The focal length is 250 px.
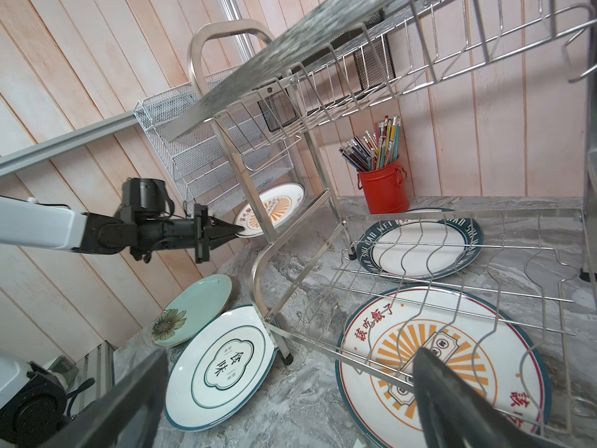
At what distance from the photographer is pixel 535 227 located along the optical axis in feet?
1.31

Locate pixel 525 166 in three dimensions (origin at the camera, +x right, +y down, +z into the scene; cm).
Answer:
(40.9, -9.7, 46.6)

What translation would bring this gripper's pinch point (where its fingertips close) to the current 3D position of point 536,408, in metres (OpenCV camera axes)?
(0.202, 0.093, 0.123)

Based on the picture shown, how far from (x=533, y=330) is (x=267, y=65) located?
36.3 cm

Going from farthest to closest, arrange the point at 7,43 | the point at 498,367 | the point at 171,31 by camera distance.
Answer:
the point at 171,31 > the point at 7,43 > the point at 498,367

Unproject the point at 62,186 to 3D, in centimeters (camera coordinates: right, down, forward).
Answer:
(-54.3, -8.1, 55.5)

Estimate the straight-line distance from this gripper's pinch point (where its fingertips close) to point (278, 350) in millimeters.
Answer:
296

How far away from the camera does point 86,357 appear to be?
23.60 inches

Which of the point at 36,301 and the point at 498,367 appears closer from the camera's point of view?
the point at 498,367

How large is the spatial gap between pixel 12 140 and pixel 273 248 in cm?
61.4

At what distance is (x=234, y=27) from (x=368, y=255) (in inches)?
15.52

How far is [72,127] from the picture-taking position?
0.56 metres

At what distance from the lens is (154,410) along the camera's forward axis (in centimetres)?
7.5

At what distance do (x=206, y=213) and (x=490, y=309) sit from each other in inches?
18.28

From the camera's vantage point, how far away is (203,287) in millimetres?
628

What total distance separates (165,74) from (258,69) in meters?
0.69

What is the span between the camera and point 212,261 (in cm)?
78.7

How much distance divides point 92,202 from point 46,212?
0.997 ft

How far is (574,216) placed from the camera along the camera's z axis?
38.9 centimetres

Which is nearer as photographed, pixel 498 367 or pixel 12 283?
pixel 498 367

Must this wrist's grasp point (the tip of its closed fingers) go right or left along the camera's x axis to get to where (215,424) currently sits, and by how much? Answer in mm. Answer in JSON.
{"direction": "left", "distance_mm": 98}

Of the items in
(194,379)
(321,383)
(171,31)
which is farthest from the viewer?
(171,31)

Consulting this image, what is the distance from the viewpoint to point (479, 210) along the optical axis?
463 mm

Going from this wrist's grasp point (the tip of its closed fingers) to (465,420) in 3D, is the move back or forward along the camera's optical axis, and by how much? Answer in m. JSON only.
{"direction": "back", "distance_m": 0.025}

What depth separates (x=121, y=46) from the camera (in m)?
0.60

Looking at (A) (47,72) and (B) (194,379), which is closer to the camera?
(B) (194,379)

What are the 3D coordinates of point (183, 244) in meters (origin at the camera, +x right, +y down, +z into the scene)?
(-0.223, 0.037, 0.477)
